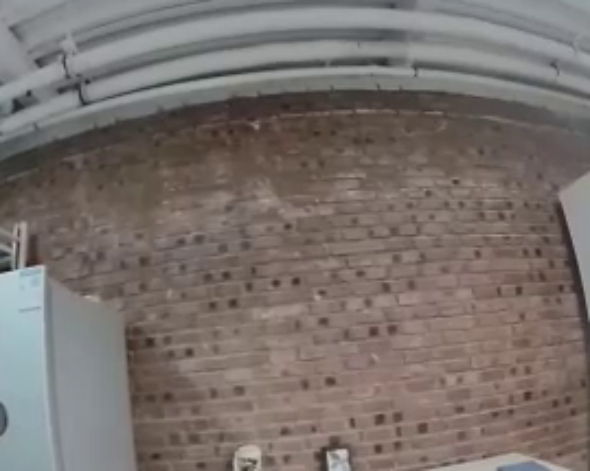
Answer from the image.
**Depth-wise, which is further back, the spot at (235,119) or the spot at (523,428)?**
The spot at (235,119)

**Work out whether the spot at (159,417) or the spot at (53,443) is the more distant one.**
The spot at (159,417)

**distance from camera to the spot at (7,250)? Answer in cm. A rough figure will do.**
~117 centimetres

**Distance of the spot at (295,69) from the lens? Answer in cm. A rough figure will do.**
~154 centimetres

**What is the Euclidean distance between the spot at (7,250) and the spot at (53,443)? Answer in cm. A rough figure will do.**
~106 centimetres

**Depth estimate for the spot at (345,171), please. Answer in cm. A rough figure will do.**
~154 centimetres

